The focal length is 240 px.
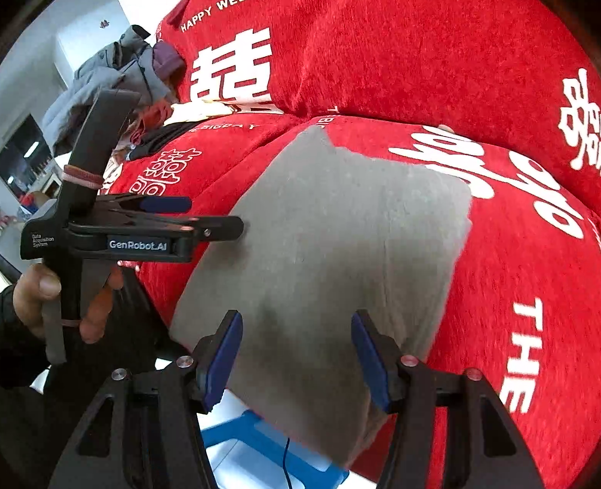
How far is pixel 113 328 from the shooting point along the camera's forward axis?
9.36 inches

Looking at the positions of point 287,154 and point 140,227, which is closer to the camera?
point 140,227

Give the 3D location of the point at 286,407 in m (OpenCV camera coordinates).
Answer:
(-0.009, 0.105, 0.127)

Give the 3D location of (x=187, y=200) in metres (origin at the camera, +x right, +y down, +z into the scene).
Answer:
(-0.126, -0.050, 0.242)

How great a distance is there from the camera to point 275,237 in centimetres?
19.4

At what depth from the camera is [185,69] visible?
60.6 cm

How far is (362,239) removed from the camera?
0.173 m

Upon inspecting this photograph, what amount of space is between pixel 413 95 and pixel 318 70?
0.688ft

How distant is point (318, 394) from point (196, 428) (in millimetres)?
93

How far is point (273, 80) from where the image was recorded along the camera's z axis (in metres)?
0.497

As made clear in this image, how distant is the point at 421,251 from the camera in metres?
0.147

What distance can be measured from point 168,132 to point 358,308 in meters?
0.744

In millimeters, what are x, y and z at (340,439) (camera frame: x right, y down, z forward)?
(24, 114, 103)

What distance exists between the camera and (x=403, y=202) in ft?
0.603

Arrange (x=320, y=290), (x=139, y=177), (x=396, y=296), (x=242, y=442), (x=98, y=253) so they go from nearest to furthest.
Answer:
1. (x=98, y=253)
2. (x=396, y=296)
3. (x=320, y=290)
4. (x=242, y=442)
5. (x=139, y=177)

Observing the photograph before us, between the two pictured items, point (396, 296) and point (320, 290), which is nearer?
point (396, 296)

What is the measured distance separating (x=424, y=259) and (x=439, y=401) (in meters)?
0.099

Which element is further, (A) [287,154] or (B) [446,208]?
(A) [287,154]

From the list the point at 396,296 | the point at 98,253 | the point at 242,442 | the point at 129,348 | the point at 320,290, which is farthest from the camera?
the point at 242,442

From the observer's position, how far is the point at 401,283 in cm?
14.0

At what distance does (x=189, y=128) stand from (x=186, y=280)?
583 millimetres

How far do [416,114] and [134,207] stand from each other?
0.482m

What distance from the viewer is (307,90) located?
1.528ft
